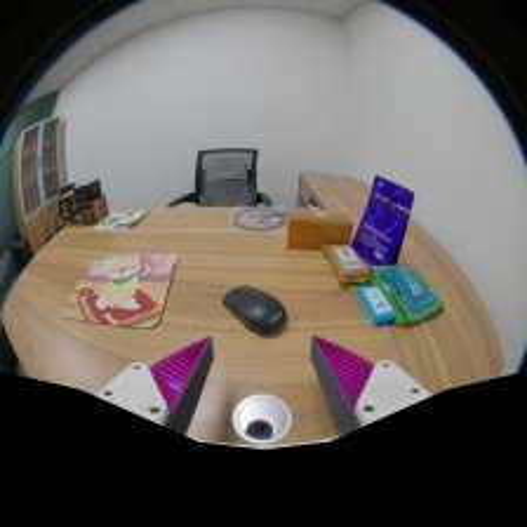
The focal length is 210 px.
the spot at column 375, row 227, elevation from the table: 3.2 in
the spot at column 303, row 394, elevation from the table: 0.0 in
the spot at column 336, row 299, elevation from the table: 0.0 in
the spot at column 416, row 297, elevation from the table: 1.2 in
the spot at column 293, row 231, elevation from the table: 1.8 in
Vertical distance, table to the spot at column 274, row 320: 1.0 in
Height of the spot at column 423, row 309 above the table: 0.9 in
